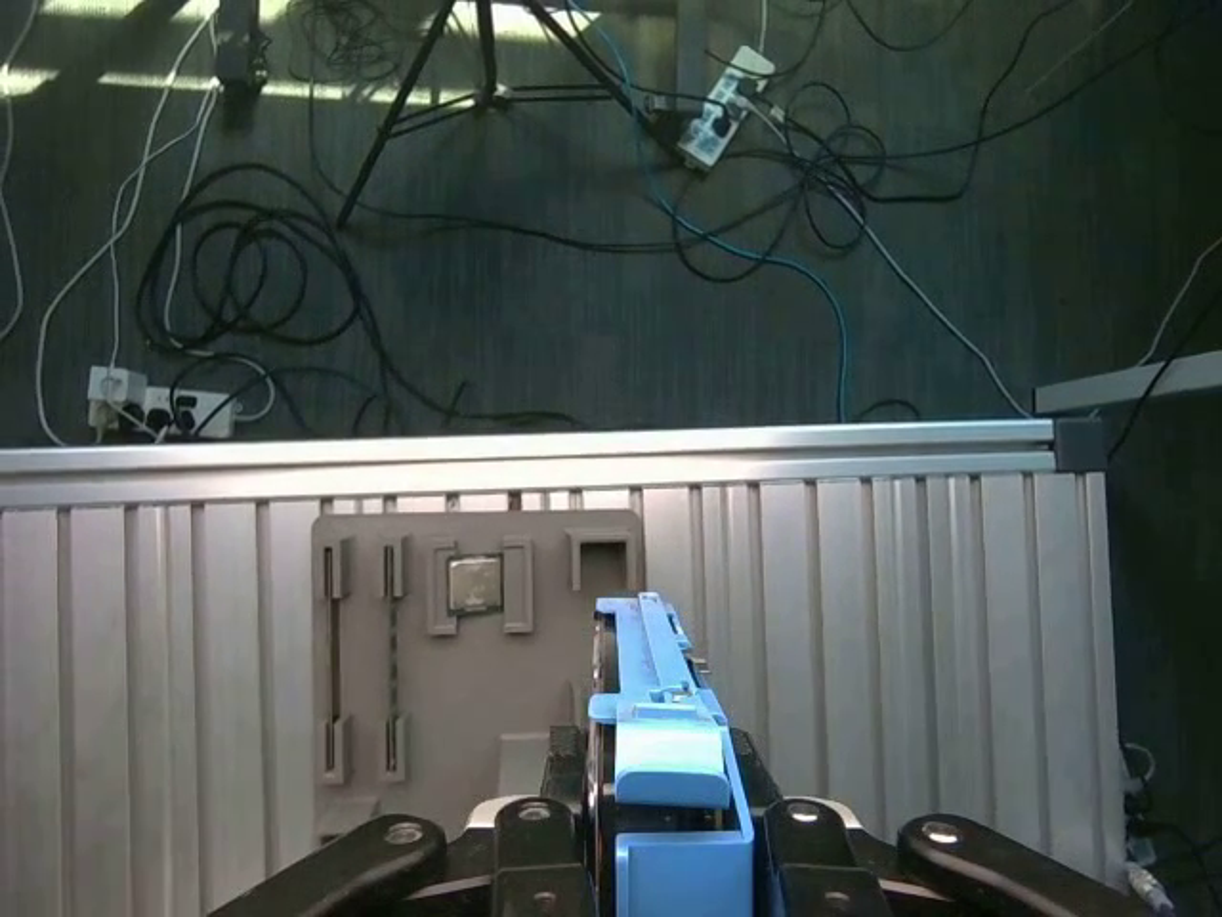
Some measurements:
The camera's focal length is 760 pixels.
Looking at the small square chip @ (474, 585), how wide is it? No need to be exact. 3 centimeters
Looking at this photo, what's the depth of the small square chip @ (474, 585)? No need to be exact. 47 centimeters
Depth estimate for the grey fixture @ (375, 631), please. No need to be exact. 47 centimeters
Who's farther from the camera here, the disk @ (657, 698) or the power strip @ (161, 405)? the power strip
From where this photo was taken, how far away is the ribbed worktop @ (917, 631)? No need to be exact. 52 centimeters
